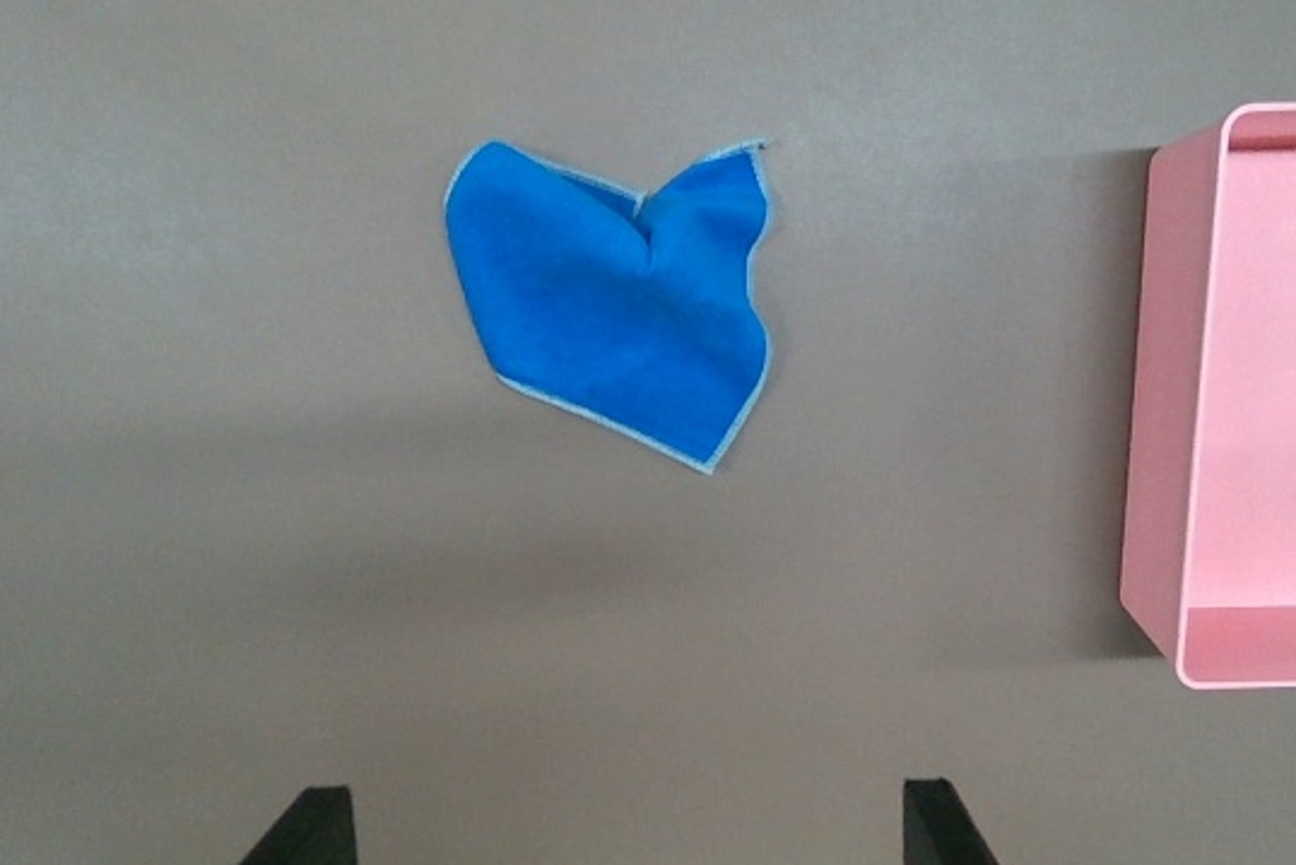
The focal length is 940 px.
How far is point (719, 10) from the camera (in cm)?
55.9
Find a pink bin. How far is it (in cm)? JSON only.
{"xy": [1292, 536], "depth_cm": 61.5}
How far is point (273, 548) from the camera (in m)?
0.638
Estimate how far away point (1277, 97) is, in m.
0.561
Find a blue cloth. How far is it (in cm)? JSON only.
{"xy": [610, 295], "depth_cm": 56.7}
